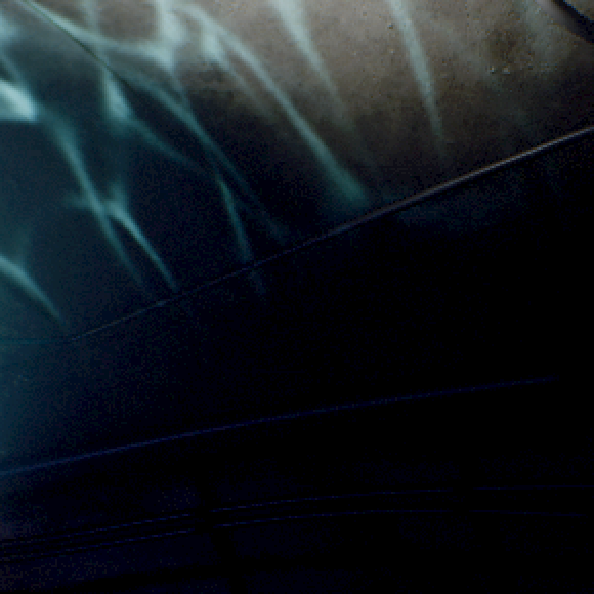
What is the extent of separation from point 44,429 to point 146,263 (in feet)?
4.75

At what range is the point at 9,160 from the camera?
3548 millimetres

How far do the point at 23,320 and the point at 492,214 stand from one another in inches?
114

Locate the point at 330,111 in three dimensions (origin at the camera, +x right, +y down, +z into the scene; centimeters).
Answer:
(16, -71, 266)

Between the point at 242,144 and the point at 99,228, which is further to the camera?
the point at 99,228

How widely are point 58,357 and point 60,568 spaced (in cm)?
143

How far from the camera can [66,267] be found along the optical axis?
390 centimetres

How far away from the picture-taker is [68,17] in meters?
2.87

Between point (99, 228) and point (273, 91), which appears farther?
point (99, 228)

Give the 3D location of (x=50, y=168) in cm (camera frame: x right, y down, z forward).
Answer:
(-111, -58, 352)

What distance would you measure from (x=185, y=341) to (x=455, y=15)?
89.7 inches

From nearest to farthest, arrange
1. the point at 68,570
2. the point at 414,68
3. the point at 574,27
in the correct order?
the point at 574,27 → the point at 414,68 → the point at 68,570

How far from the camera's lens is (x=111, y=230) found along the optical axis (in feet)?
12.0

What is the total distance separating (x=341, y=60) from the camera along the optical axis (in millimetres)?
2490

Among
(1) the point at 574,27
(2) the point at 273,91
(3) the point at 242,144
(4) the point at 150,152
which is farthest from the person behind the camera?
(4) the point at 150,152

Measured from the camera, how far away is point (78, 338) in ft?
13.3

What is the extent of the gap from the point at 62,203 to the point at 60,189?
0.09 meters

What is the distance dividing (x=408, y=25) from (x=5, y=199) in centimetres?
235

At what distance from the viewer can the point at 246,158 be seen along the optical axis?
3060 millimetres

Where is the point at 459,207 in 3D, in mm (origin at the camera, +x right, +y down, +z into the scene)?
(653, -347, 2549)

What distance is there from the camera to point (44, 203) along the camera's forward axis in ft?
12.1

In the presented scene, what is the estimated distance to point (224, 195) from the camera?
329 cm

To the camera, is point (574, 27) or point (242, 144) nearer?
point (574, 27)
